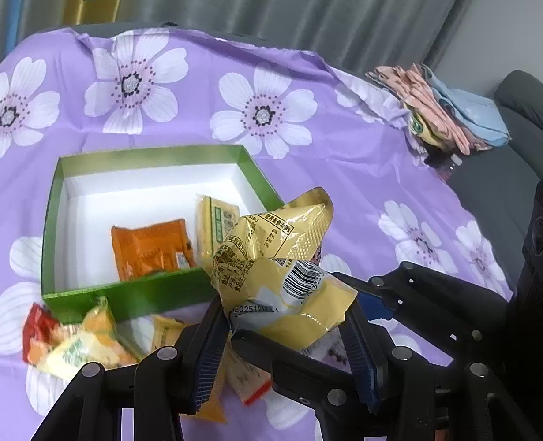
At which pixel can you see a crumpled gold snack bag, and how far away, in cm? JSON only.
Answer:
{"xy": [283, 278], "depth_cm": 10.3}

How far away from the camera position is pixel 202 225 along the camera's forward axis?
31.6 cm

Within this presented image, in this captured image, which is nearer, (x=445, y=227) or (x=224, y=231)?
(x=224, y=231)

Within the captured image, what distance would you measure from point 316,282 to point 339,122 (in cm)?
57.4

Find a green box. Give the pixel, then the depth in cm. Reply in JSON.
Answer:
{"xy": [142, 295], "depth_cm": 21.0}

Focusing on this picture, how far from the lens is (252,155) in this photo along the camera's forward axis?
51.5 cm

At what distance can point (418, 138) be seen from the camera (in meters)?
0.700

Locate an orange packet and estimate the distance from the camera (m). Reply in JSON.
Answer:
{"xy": [151, 249], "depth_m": 0.246}

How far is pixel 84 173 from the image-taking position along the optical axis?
292 mm

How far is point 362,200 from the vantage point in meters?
0.509

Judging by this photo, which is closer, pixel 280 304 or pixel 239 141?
pixel 280 304

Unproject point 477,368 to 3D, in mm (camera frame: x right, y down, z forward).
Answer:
(64, 46, 57)

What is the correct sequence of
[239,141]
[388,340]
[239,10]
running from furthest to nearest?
[239,10] → [239,141] → [388,340]

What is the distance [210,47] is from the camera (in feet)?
1.529

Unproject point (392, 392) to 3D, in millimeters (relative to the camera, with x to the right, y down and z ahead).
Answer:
(34, 50, 61)

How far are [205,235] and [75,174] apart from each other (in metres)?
0.198

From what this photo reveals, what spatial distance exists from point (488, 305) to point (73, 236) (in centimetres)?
39.2

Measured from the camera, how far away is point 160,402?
0.053 metres

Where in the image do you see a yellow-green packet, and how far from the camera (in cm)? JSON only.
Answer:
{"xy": [217, 222], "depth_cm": 32.9}

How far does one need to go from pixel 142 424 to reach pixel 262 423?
20.2 centimetres

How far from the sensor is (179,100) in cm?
49.3
